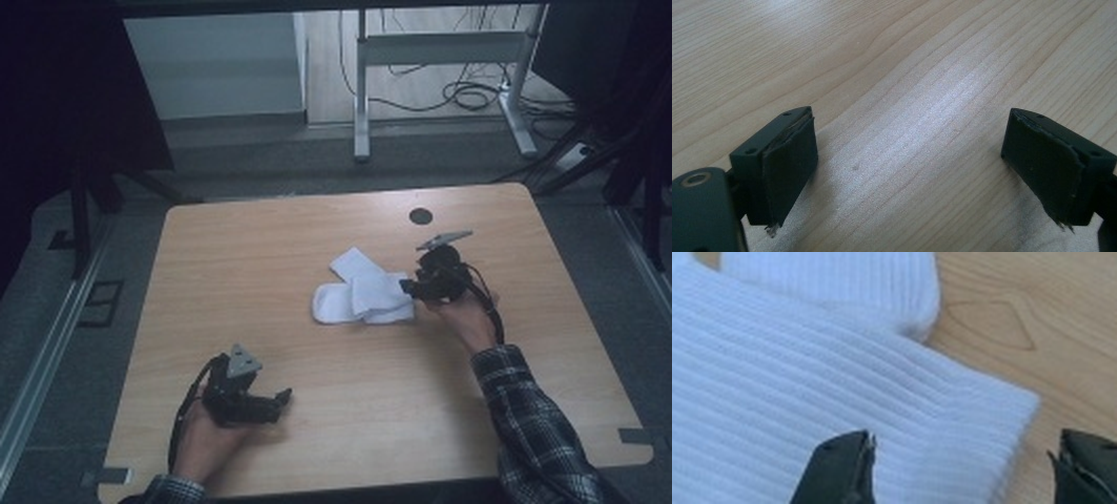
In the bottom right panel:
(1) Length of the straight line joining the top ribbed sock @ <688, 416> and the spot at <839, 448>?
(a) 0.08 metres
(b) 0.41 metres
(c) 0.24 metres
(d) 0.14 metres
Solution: a
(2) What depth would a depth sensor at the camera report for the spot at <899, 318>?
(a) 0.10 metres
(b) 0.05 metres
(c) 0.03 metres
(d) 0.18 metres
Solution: d
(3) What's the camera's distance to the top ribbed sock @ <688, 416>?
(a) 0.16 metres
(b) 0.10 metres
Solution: a
